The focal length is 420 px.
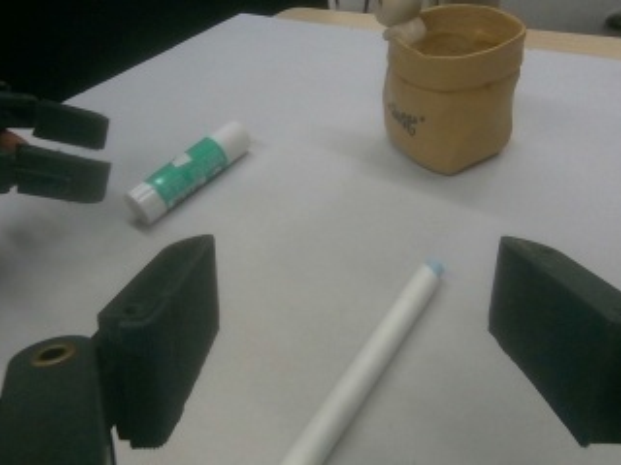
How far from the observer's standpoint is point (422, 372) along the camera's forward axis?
7.02 inches

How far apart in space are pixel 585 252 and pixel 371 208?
115 mm

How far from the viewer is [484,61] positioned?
21.5cm

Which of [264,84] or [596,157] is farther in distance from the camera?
[264,84]

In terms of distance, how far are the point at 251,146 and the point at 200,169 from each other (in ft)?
0.182

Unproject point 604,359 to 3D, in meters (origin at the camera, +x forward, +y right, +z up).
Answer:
(0.067, 0.047, -0.020)

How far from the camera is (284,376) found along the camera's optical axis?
18.8 cm

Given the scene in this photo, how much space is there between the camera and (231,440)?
172 millimetres

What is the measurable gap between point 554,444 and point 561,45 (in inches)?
15.81

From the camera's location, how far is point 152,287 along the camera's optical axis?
0.247 feet

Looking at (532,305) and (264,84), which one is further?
(264,84)

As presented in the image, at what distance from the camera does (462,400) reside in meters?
0.168

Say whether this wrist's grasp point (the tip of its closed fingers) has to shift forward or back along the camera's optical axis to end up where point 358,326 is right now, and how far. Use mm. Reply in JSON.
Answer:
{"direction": "forward", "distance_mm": 88}

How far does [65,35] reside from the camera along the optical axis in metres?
0.767

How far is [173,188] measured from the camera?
28.2 centimetres

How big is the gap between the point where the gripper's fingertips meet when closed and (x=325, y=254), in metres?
0.125

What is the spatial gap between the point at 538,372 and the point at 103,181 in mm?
213

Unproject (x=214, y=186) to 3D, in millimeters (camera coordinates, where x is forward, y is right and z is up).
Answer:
(303, -69, 33)

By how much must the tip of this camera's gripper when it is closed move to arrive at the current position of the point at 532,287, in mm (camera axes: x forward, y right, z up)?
(-29, 34, -2)

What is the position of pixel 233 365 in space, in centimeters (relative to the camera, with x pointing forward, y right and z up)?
(19.7, -3.6, -6.2)

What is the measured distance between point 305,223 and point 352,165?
0.204ft

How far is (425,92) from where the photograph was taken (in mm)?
234

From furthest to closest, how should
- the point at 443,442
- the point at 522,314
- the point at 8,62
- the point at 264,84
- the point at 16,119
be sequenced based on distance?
the point at 8,62 → the point at 264,84 → the point at 16,119 → the point at 443,442 → the point at 522,314

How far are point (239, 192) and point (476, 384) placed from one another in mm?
191

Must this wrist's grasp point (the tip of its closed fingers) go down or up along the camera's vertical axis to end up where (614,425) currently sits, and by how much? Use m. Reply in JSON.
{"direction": "down", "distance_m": 0.024}

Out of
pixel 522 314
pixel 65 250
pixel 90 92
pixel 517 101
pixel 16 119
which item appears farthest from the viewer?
pixel 90 92

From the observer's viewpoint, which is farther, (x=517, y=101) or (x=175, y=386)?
(x=517, y=101)
